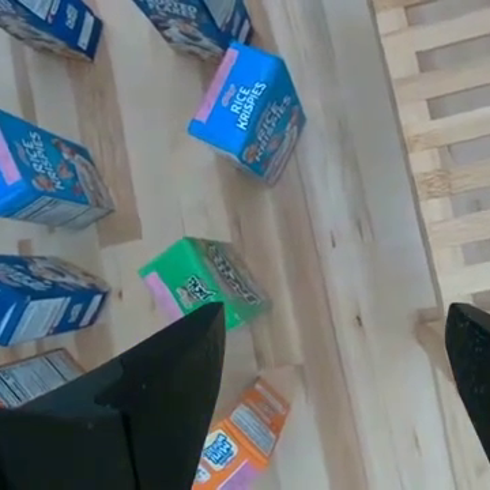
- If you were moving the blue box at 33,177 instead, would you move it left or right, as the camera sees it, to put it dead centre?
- right
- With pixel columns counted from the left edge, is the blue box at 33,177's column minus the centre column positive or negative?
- negative
